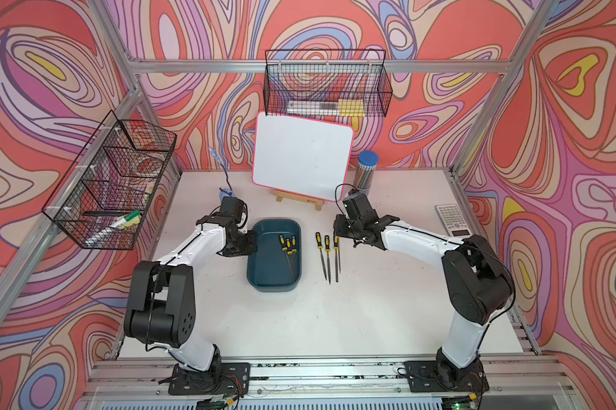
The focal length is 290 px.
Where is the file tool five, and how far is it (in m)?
(293, 238), 1.001 m
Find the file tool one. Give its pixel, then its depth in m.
(320, 246), 0.990 m
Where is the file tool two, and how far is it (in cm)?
(327, 241), 99.8 cm
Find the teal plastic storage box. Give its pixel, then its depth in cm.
(270, 268), 92.2 cm
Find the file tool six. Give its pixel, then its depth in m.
(284, 248), 0.982 m
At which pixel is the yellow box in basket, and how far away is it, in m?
(346, 110), 0.844 m
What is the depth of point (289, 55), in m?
0.915
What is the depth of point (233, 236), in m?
0.704
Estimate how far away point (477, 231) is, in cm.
107.5
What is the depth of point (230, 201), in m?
0.758
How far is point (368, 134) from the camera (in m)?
1.144
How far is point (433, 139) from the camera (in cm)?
116.4
